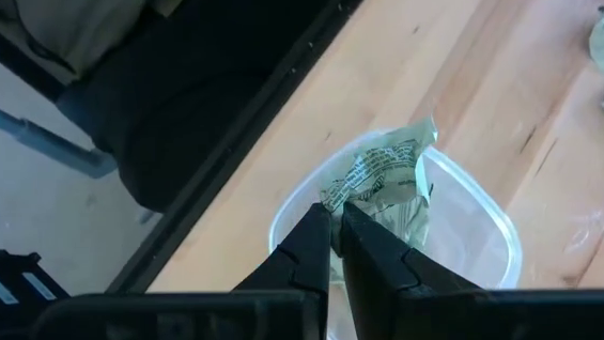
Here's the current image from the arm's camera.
**What depth does the camera see point x=144, y=24 at? Roughly is fine.**
47 cm

**How far is it from point x=414, y=42 over to point x=539, y=204? Roughly is fine.**
12 cm

**Looking at this photo, is point x=343, y=21 or point x=46, y=55 farther from where the picture was taken?**
point x=46, y=55

**which of point x=414, y=42 and point x=46, y=279 does the camera see from farther away**
point x=46, y=279

**Is point x=539, y=204 more remote from the camera than point x=459, y=36?**
no

**How far apart are point x=343, y=21 and point x=144, y=24 in real space, point to point? Roughly is fine.**
35 cm

**Quick check: how far is point x=459, y=36 from point x=46, y=279? Roughly is fine.**
44 cm

